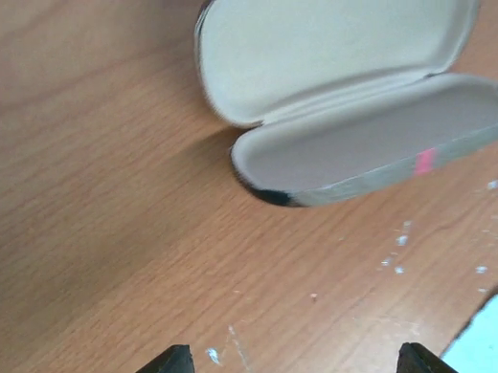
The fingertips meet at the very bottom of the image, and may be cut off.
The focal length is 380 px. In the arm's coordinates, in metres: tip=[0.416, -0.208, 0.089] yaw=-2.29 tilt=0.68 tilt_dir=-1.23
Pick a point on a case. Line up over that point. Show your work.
Case: at (349, 99)
Going straight down, the gripper lands at: (230, 332)
Offset right in the image ≈ 0.057 m
Offset up in the image ≈ 0.115 m
Image right, in the arm's axes = (cos(yaw), sin(yaw)) = (cos(-2.29), sin(-2.29)) = (-0.659, -0.752)
Image up, in the arm's axes = (-sin(yaw), cos(yaw)) = (0.752, -0.659)
Move = offset right × image right + offset up × image up = 0.057 × (-0.659, -0.752) + 0.115 × (0.752, -0.659) = (0.049, -0.119) m
Goal = tip + move = (0.416, -0.208) + (0.049, -0.119) = (0.465, -0.327) m
Distance to move = √(0.049² + (-0.119)²) = 0.129 m
Already lined up (within 0.02 m)? 0.129 ≥ 0.02, so no
